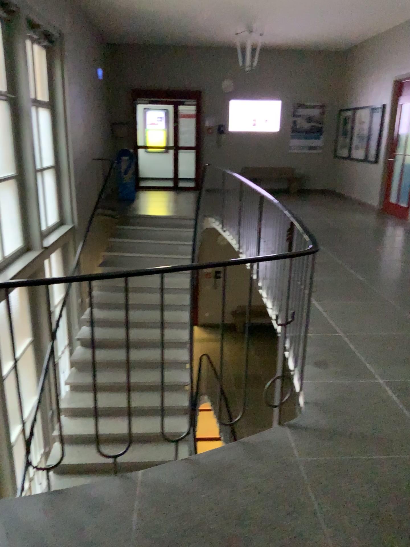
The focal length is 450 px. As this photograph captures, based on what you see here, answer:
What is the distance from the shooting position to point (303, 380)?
275 centimetres

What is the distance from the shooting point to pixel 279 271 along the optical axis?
4191mm

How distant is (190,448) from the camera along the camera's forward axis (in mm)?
2127

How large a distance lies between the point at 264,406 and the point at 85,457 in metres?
0.95

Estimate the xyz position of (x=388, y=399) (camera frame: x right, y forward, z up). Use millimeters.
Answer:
(1042, 2568, -746)

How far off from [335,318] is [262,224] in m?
1.11

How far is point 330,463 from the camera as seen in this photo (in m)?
2.06

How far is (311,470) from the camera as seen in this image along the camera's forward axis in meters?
2.02

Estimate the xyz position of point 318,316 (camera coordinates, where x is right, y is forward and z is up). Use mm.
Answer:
(938, 3742, -401)

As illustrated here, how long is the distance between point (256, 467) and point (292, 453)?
208mm

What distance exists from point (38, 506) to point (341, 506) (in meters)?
1.20

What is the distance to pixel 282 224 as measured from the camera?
4.09 meters

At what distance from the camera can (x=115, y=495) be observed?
1.84 metres

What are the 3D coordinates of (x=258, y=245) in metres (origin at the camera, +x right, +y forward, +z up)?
(0.51, 4.32, 0.21)

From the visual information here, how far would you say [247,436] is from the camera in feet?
7.38

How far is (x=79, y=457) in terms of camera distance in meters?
1.94
